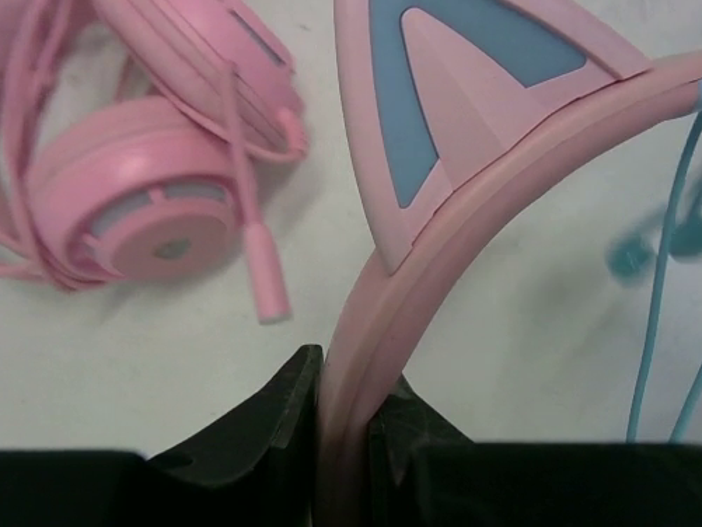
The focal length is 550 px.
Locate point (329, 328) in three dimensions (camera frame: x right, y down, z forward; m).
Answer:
(-0.012, 0.037, 0.304)

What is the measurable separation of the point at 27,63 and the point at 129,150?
7.4cm

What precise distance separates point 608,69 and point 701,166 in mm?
243

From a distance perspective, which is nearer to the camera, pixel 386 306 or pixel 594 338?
pixel 386 306

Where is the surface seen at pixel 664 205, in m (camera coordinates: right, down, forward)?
(0.163, -0.030, 0.281)

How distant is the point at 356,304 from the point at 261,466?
0.122 ft

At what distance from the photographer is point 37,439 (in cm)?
32.9

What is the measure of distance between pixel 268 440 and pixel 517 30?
0.239 ft

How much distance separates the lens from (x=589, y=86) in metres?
0.084

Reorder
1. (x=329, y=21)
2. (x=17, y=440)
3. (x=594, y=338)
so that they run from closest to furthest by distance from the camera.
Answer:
(x=594, y=338)
(x=329, y=21)
(x=17, y=440)

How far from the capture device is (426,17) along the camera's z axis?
0.084 m

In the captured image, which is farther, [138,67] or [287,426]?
[138,67]

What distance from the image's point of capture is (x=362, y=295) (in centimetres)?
9.7

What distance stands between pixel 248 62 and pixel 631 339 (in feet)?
0.757

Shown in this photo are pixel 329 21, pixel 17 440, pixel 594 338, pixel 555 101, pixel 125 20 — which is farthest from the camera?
pixel 17 440

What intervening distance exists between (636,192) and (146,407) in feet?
0.977

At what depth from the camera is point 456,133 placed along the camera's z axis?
8.5 centimetres

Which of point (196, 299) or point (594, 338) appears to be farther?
point (196, 299)

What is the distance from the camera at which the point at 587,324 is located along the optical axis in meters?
0.285

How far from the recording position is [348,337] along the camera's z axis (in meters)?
0.096

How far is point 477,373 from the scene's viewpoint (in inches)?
11.53

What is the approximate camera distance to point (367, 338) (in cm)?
9.0

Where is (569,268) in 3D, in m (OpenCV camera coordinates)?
(0.116, 0.003, 0.287)
